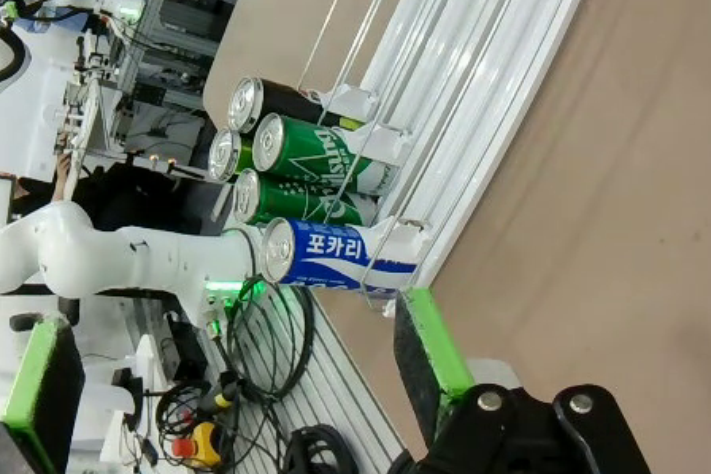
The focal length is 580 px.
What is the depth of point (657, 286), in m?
0.305
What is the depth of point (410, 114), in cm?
54.3
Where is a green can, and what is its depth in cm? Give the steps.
Pixel: (295, 151)
Edges: (317, 185), (332, 128)
Apparent size = sqrt((332 - 317)^2 + (185 - 128)^2) = 59 px
Actual size: about 5.2 cm
Depth = focal length * actual size / apparent size = 580 * 5.2 / 59 = 51.1 cm
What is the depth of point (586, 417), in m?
0.089
